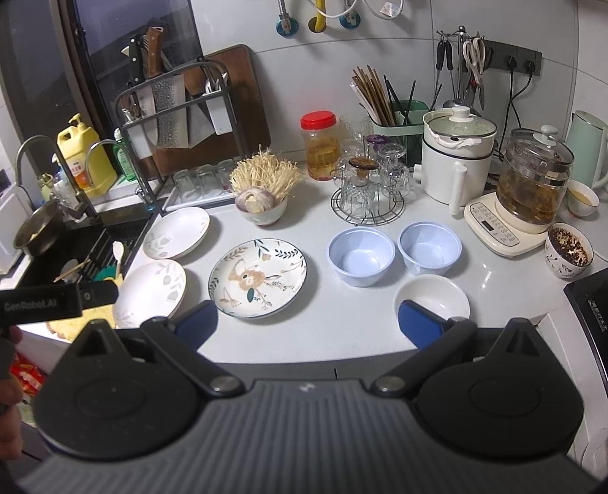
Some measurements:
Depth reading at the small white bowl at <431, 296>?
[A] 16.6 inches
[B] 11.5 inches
[A] 16.6 inches
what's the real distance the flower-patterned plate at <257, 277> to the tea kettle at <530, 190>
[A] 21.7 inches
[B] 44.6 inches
[A] 21.7 inches
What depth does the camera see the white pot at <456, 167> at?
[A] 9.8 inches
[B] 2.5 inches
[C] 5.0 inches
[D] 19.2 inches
[D] 19.2 inches
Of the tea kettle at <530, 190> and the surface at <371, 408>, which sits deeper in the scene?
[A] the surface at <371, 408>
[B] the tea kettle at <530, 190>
[B] the tea kettle at <530, 190>
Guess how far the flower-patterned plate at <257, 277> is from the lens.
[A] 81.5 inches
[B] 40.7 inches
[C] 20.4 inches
[C] 20.4 inches
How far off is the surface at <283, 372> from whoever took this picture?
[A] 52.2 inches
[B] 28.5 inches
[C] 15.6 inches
[C] 15.6 inches
